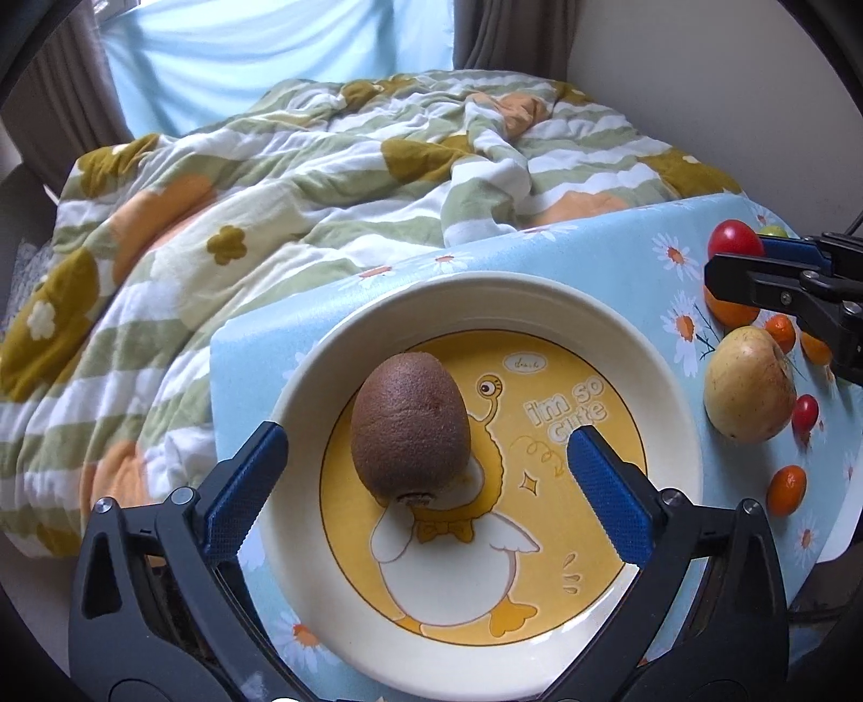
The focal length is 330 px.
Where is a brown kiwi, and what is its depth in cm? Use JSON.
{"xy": [409, 423], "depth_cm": 11.9}
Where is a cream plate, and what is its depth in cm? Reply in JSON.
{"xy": [465, 576], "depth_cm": 11.8}
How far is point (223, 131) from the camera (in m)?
0.492
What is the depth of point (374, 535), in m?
0.128
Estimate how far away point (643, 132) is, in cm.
79.9
